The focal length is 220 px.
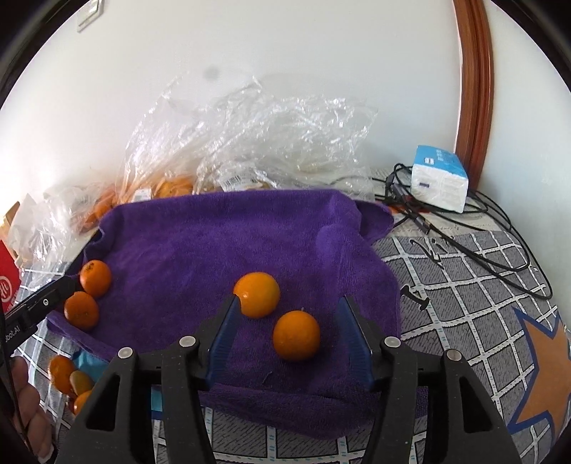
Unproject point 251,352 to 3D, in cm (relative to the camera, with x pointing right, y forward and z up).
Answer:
(-2.7, 13.8, -7.6)

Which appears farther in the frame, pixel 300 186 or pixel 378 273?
pixel 300 186

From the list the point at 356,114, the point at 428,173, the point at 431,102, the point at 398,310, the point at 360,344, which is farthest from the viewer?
the point at 431,102

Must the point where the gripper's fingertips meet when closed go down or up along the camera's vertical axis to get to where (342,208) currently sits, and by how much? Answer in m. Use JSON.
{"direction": "up", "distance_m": 0.069}

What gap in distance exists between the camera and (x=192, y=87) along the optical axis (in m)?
0.283

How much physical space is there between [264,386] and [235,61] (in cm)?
42.3

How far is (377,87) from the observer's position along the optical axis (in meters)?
0.294

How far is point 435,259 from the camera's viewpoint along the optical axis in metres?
0.189

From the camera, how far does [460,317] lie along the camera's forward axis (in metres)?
0.135

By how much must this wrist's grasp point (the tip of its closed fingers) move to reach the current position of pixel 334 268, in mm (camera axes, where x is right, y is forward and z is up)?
(34, 43, 16)

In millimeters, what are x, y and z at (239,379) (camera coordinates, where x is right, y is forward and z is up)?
(-33, 123, -90)

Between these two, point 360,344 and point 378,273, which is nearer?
point 360,344

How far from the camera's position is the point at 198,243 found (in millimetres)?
231

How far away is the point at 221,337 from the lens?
0.079 m

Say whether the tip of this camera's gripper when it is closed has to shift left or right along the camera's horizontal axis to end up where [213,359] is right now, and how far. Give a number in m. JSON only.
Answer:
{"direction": "left", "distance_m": 0.028}

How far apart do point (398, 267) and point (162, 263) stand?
0.780 feet

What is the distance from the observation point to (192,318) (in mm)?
160

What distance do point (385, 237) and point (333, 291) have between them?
0.094 m

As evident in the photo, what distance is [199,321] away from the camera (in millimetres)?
158

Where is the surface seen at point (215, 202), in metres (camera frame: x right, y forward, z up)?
(-0.089, 0.248, 0.048)

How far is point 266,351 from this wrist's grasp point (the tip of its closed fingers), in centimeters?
4.3

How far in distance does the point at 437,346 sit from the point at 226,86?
43.4cm

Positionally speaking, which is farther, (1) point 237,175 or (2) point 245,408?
(1) point 237,175

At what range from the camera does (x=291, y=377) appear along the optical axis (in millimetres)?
123

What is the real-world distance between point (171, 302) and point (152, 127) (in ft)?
0.956

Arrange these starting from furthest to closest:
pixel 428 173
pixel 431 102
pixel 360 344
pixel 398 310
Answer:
1. pixel 431 102
2. pixel 428 173
3. pixel 398 310
4. pixel 360 344
